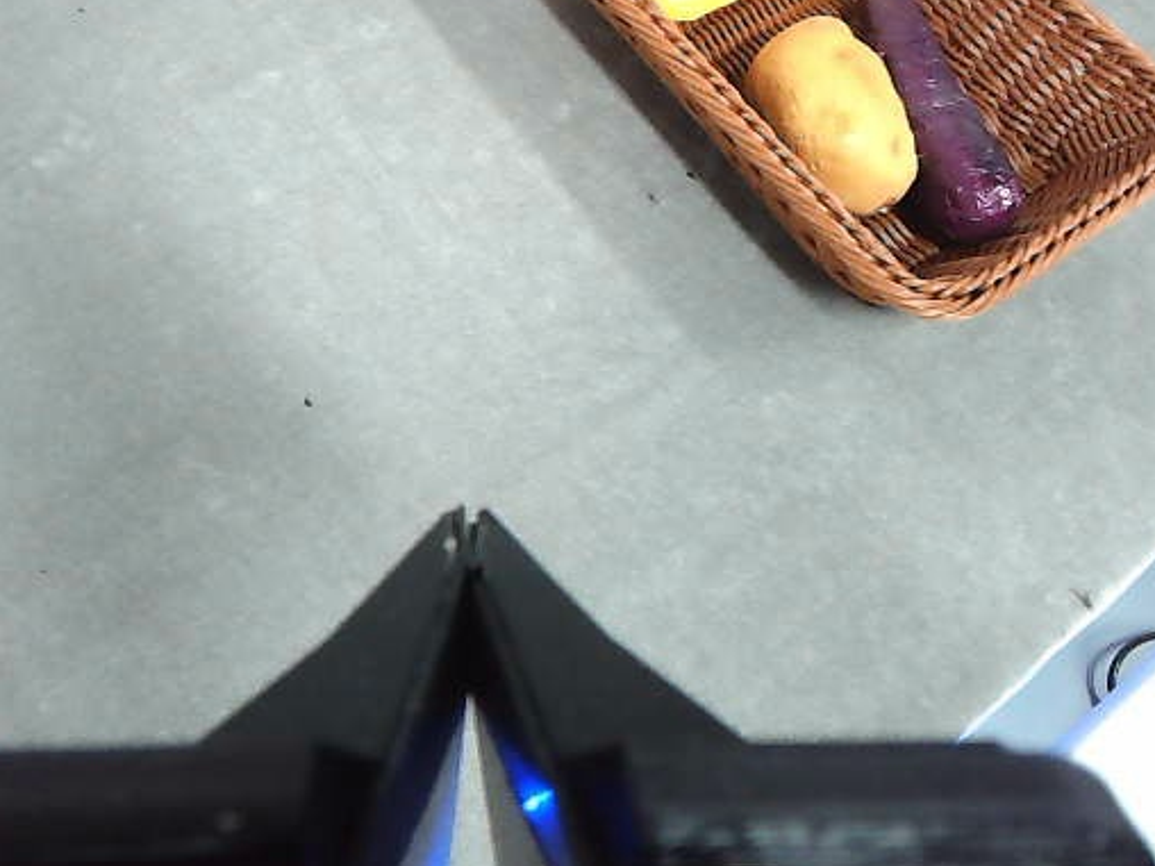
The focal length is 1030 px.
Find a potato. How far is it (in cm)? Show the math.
Position in the image: (831, 114)
Endpoints: (776, 37), (908, 187)
Size in pixels = sqrt((908 - 776)**2 + (187 - 37)**2) = 200 px
Physical size ~ 9.0 cm
Depth = focal length * physical size / size in pixels = 1030 * 9.0 / 200 = 46.4 cm
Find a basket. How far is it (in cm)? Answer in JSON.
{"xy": [1087, 130], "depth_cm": 47.6}
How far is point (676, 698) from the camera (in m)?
0.086
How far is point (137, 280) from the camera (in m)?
0.449
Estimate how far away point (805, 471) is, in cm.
43.6
